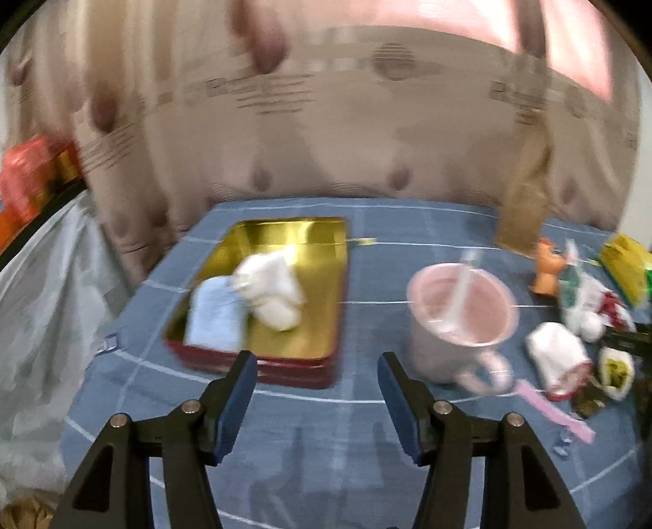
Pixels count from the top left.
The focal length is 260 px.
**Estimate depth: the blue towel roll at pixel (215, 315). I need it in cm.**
26 centimetres

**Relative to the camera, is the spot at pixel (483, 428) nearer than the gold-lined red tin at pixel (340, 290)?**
yes

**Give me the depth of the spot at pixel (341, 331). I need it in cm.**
27 centimetres

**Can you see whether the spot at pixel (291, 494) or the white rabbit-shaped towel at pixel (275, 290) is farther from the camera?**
the white rabbit-shaped towel at pixel (275, 290)

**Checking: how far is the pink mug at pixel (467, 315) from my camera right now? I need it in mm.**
225 millimetres

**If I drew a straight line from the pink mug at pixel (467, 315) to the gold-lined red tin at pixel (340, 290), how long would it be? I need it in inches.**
5 inches

